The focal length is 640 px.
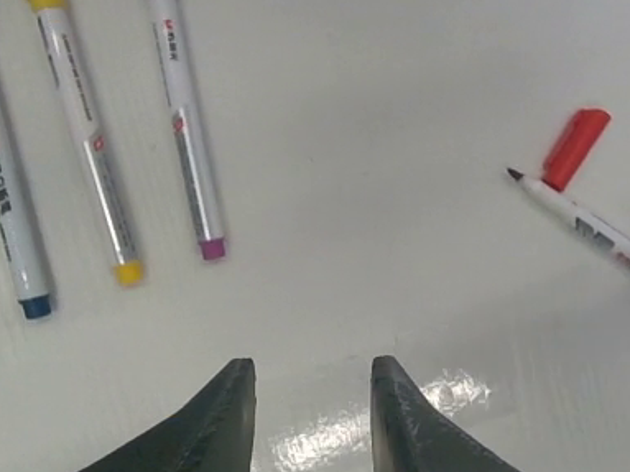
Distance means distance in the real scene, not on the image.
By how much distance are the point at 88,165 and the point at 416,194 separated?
130 millimetres

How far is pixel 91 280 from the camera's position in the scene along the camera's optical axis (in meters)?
0.24

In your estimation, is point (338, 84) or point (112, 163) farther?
point (338, 84)

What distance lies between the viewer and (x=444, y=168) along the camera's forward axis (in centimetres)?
27.5

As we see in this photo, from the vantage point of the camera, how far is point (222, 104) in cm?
25.2

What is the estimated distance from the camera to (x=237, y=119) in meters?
0.25

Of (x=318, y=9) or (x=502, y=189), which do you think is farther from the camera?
(x=502, y=189)

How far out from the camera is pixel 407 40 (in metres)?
0.27

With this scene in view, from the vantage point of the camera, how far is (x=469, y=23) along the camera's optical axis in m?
0.28

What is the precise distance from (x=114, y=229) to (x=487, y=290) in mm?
158

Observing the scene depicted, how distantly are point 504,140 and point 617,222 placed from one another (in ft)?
0.23

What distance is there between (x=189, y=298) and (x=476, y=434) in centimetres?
14.1

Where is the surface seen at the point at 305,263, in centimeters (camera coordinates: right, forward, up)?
(-0.4, 26.1, -1.2)

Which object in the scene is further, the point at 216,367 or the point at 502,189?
the point at 502,189

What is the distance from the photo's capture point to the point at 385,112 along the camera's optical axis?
0.879 ft

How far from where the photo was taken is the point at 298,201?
0.853 feet

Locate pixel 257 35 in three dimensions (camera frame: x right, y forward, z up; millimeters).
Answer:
(-22, 255, 78)

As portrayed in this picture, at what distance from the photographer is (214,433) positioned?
0.10 m

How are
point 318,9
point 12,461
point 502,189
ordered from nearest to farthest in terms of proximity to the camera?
1. point 12,461
2. point 318,9
3. point 502,189

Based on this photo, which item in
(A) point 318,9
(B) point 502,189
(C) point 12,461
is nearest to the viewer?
(C) point 12,461

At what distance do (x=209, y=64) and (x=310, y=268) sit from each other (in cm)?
8.9

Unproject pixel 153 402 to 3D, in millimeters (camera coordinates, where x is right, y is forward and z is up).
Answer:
(-62, 248, -64)

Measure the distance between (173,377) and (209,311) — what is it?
0.095 feet
